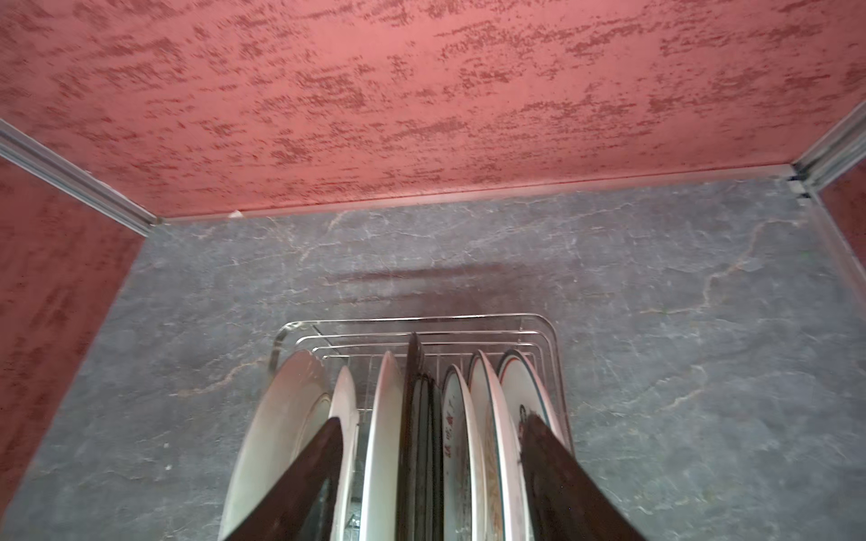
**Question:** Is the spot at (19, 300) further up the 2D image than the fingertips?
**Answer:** Yes.

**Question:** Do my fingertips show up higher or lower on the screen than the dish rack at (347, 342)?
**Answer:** The fingertips are lower in the image.

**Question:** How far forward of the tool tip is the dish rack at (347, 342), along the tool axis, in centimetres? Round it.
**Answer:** 29 cm or so.

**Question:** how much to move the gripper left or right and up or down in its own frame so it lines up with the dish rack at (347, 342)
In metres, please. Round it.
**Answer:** You'd move 0.11 m left and 0.21 m down.

